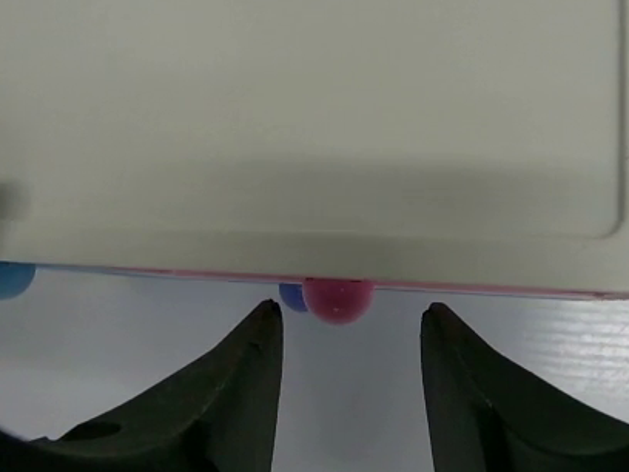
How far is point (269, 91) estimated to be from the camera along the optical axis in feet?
0.442

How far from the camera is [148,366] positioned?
312mm

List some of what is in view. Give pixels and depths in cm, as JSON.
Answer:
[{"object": "small white box-shaped cabinet", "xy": [322, 36], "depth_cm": 13.3}]

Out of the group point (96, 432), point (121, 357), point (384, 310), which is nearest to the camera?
point (96, 432)

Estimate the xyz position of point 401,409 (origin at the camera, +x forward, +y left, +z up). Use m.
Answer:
(0.271, -0.039, -0.078)

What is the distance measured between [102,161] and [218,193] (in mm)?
31

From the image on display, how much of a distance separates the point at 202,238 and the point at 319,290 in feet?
0.123

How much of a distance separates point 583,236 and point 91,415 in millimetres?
280

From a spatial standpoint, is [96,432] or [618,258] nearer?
[96,432]

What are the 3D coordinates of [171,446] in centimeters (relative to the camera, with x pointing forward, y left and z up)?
(6.8, 1.5, -2.3)

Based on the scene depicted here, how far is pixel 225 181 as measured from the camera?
13.5 centimetres

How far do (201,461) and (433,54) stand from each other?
91mm

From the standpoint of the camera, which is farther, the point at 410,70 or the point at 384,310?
the point at 384,310

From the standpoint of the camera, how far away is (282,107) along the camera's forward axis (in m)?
0.133

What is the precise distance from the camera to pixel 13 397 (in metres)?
0.334

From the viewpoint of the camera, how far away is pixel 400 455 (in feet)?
0.882

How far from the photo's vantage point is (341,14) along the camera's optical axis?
13.2cm

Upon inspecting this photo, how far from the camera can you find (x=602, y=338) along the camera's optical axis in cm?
25.0
